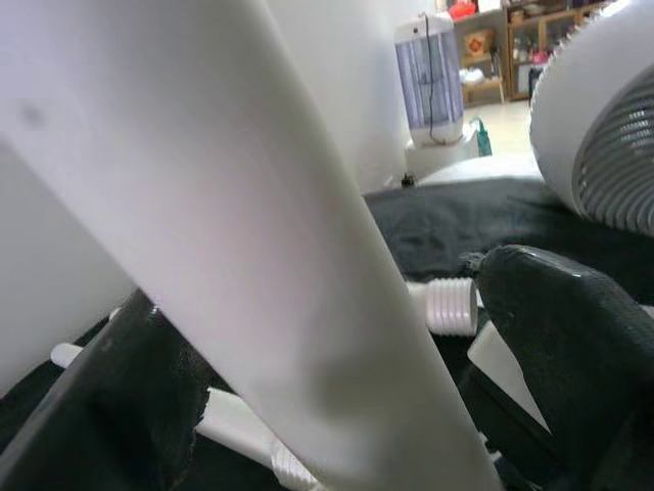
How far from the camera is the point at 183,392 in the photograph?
66mm

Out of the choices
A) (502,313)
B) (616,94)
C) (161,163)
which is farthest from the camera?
(616,94)

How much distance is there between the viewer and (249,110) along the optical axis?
0.198ft

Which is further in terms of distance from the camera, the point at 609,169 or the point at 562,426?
the point at 609,169

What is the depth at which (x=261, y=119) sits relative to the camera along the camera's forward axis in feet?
0.20

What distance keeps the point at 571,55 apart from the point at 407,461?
45.4cm

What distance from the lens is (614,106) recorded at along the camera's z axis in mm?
372

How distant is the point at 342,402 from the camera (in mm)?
67

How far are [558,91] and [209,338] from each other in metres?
0.47

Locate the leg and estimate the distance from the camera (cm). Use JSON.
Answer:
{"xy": [254, 255], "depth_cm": 5.8}

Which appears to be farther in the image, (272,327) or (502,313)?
(502,313)

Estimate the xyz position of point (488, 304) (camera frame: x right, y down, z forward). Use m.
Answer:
(0.036, 0.014, 0.093)

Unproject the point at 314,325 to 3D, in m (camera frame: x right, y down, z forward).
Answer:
(-0.002, 0.012, 0.062)

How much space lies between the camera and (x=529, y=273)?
0.08m

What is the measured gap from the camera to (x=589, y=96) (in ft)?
1.27

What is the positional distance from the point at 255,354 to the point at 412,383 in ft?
0.09

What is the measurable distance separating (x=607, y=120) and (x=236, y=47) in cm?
43.4

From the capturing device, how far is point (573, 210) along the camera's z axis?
49.9cm
